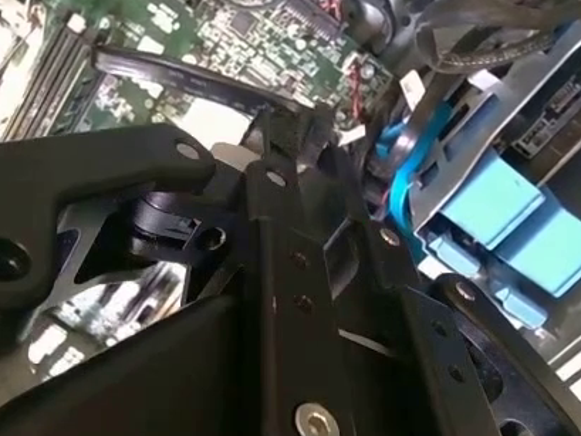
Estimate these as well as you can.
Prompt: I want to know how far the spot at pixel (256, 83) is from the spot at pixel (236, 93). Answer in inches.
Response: Estimated: 6.5 inches.

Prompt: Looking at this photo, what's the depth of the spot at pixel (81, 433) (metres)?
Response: That's 0.059 metres.

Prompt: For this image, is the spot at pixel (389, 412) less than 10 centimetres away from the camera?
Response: Yes

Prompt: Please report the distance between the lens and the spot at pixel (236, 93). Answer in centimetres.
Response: The camera is 16.1 centimetres from the spot at pixel (236, 93).

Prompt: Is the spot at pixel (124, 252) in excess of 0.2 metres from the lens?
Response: No

